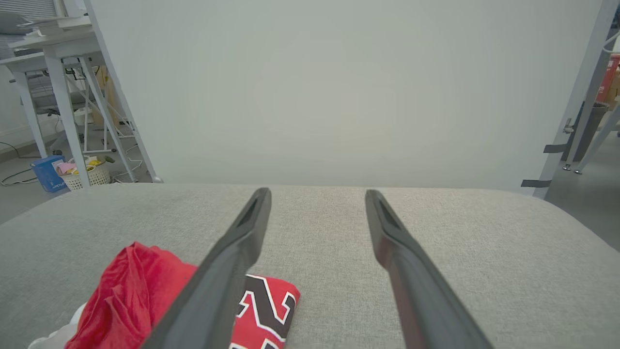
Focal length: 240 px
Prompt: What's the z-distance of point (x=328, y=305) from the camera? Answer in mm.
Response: 240

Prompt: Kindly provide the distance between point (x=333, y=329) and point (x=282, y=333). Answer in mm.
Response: 48

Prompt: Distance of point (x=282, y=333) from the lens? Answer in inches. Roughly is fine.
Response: 8

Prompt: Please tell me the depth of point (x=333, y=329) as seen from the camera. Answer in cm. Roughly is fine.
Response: 22

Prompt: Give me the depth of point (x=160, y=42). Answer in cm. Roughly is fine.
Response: 64

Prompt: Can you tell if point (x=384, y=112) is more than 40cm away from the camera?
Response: yes

